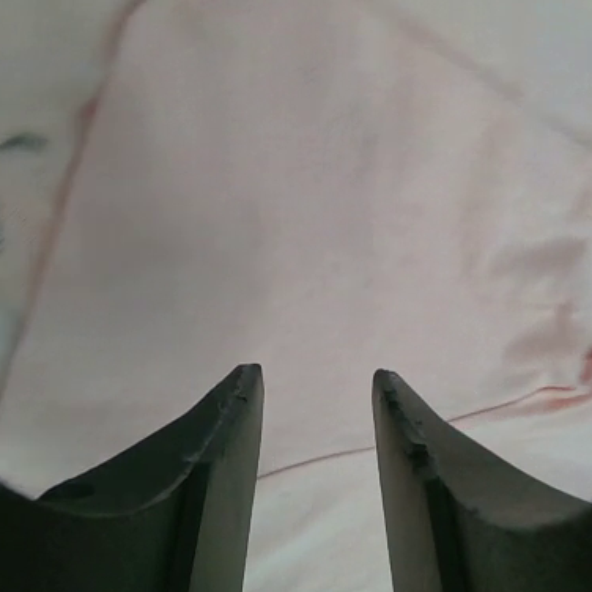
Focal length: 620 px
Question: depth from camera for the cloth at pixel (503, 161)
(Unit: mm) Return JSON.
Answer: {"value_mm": 223}

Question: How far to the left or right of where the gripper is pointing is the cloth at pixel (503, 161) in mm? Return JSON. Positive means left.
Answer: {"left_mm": -66}

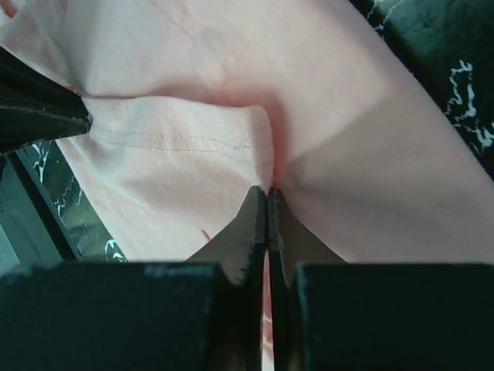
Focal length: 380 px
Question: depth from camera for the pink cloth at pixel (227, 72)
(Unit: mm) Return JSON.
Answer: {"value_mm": 155}

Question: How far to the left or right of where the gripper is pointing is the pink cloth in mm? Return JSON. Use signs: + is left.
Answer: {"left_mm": 16}

